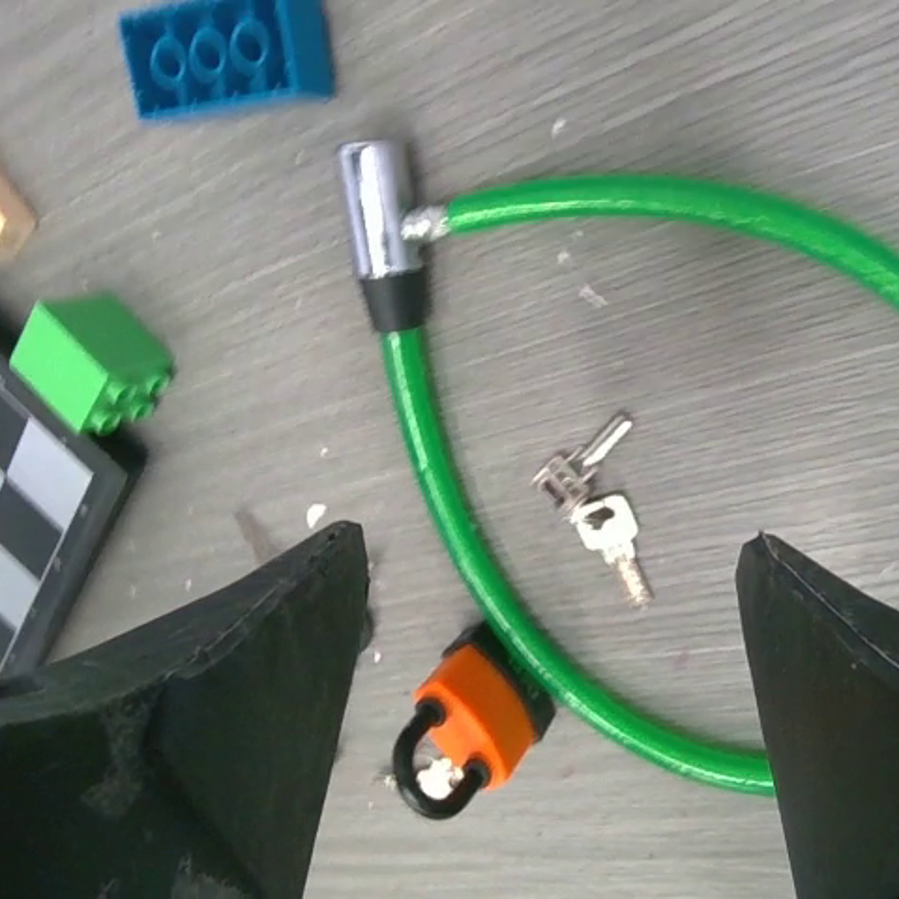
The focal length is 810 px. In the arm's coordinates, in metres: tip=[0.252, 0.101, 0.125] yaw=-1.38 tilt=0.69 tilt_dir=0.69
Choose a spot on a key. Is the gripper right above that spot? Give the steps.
Key: at (605, 519)
Going straight down, the gripper lands at: (694, 408)
Error right in the picture ≈ -0.027 m
Error up in the picture ≈ -0.040 m
Picture right, in the arm's axes = (cos(yaw), sin(yaw)) = (cos(-1.38), sin(-1.38)) = (0.190, -0.982)
Picture up, in the arm's axes = (-sin(yaw), cos(yaw)) = (0.982, 0.190)
Move = error right * picture right + error up * picture up = -0.027 * (0.190, -0.982) + (-0.040) * (0.982, 0.190) = (-0.044, 0.019) m
Target = tip + move = (0.252, 0.101) + (-0.044, 0.019) = (0.208, 0.120) m
Length of the move = sqrt((-0.044)^2 + 0.019^2) = 0.048 m
Lined up (within 0.02 m)? 0.048 >= 0.02, so no
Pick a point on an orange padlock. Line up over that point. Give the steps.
Orange padlock: at (484, 710)
Going straight down, the gripper lands at: (694, 408)
Error right in the picture ≈ -0.058 m
Error up in the picture ≈ -0.101 m
Picture right, in the arm's axes = (cos(yaw), sin(yaw)) = (cos(-1.38), sin(-1.38)) = (0.190, -0.982)
Picture up, in the arm's axes = (-sin(yaw), cos(yaw)) = (0.982, 0.190)
Move = error right * picture right + error up * picture up = -0.058 * (0.190, -0.982) + (-0.101) * (0.982, 0.190) = (-0.110, 0.038) m
Target = tip + move = (0.252, 0.101) + (-0.110, 0.038) = (0.142, 0.139) m
Length of the move = sqrt((-0.110)^2 + 0.038^2) = 0.116 m
Lined up before moving (within 0.02 m)? 0.116 >= 0.02, so no
